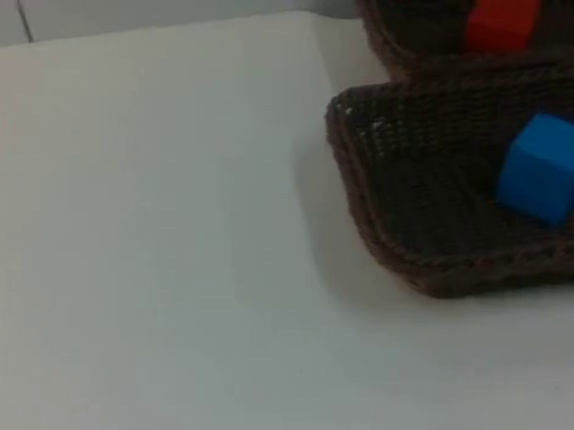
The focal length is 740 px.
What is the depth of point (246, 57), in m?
0.702
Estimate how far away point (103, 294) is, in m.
0.519
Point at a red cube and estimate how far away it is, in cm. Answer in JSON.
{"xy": [503, 22], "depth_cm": 60.1}
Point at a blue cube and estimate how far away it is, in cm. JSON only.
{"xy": [549, 166], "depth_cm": 50.0}
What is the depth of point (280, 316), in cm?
50.3
